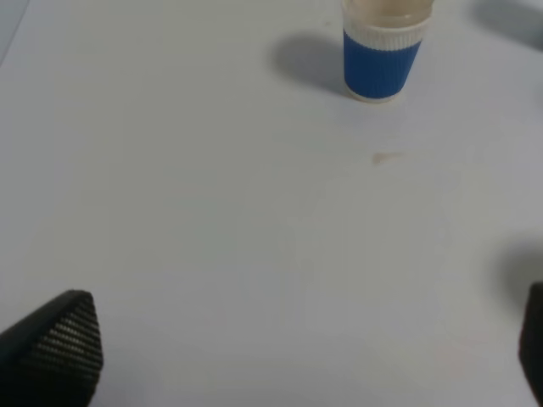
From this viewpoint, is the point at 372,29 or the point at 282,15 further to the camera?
the point at 282,15

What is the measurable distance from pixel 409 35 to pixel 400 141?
9.1 centimetres

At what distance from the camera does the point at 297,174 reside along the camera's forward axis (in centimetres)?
44.0

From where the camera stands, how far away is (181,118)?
1.587ft

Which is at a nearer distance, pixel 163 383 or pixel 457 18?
pixel 163 383

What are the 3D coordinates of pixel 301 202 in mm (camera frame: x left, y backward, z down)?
(-25, -423, 2)

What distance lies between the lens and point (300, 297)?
37.0 cm

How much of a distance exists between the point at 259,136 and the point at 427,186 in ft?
0.500

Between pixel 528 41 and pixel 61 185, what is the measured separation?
1.537ft

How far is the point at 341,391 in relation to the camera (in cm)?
32.6

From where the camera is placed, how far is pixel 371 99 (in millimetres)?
478

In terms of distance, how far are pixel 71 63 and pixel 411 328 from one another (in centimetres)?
42.1

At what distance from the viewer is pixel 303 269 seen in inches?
15.12

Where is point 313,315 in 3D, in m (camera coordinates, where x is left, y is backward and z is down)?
(-0.030, -0.360, 0.081)

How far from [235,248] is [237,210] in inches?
1.44

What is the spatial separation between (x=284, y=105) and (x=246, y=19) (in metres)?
0.141

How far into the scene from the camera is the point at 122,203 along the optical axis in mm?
429

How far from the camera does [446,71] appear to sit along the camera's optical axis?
504mm

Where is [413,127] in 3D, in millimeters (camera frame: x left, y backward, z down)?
(-128, -465, -65)

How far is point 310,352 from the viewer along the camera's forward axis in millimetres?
343

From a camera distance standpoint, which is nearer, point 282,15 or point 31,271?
point 31,271
